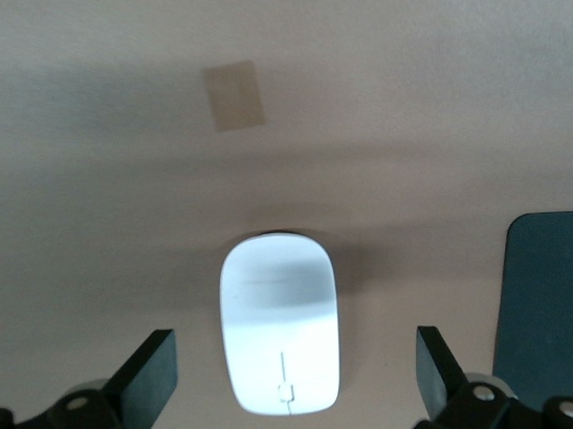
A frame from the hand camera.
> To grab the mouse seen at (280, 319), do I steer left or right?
That's left.
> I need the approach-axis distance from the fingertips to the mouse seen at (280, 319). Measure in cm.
4.2 cm more.
